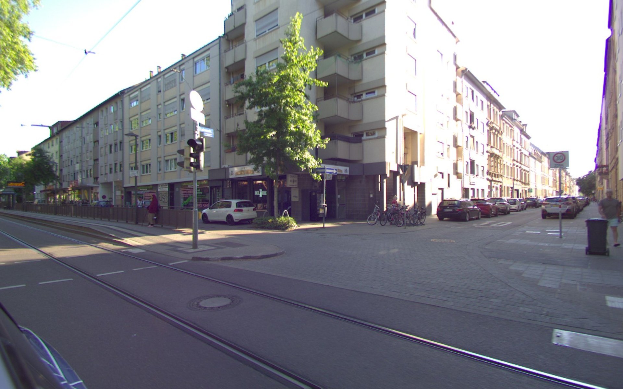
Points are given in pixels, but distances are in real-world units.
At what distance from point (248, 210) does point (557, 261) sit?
14.6 metres

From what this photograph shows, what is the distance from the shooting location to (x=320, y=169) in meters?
16.6

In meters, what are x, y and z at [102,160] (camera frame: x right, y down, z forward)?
(-30.16, -4.70, 47.85)

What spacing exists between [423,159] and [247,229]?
660 inches

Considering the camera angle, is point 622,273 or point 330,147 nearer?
point 622,273

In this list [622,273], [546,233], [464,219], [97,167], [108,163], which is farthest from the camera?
[97,167]

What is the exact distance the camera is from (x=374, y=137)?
71.1ft

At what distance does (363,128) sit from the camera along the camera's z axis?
2201 centimetres

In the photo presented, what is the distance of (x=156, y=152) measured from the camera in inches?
1397

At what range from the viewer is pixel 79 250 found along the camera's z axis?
32.2ft

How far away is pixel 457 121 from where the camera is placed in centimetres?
3414

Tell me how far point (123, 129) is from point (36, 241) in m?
33.9

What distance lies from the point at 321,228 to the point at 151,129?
28.6 metres

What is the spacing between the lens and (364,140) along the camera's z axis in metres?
21.9

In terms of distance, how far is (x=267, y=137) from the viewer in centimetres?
1587

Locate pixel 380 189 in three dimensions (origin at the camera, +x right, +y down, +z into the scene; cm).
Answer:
(531, -29, 2341)

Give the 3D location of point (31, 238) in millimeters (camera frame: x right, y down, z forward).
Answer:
(-11320, 1799, 13330)

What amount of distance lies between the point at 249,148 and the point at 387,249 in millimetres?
9633

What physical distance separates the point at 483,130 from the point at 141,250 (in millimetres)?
43176

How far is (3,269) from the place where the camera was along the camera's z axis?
7061 millimetres

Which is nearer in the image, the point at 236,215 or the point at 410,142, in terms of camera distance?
the point at 236,215

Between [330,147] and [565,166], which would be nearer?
[565,166]

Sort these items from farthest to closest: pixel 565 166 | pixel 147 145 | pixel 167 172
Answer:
pixel 147 145, pixel 167 172, pixel 565 166
